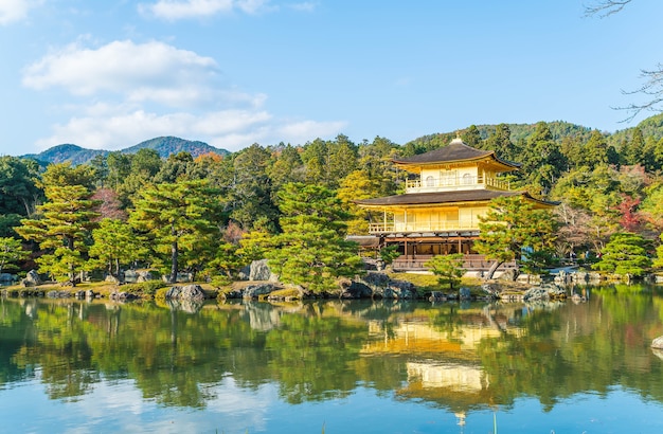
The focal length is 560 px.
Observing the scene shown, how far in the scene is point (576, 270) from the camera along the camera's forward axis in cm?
3419

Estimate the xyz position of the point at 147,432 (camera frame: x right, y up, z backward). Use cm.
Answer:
(-220, -258, -675)

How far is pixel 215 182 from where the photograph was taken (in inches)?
1735

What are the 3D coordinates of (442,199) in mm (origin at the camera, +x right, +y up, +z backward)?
(5423, 856, -27672)

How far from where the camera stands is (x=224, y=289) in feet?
80.5

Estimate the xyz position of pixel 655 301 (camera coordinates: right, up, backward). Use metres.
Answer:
(11.88, -3.09, -20.73)

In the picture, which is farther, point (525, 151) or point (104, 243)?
point (525, 151)

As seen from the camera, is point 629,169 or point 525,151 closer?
point 629,169

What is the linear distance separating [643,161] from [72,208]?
51476 millimetres

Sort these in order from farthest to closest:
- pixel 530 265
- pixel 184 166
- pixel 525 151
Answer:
pixel 525 151 > pixel 184 166 > pixel 530 265

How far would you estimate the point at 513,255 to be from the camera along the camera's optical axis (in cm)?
2297

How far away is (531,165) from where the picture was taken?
5778 cm

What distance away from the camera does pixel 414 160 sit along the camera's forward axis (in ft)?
101

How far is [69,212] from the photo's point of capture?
2802cm

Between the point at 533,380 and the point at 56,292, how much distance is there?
23285mm

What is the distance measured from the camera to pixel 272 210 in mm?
42625

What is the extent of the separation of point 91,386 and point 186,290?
1552cm

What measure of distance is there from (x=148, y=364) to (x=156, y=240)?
1587 centimetres

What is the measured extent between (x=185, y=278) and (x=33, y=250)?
1130cm

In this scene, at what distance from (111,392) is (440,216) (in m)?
22.5

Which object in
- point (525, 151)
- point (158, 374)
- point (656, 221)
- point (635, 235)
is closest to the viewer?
point (158, 374)

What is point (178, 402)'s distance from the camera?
791cm

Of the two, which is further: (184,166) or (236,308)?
(184,166)
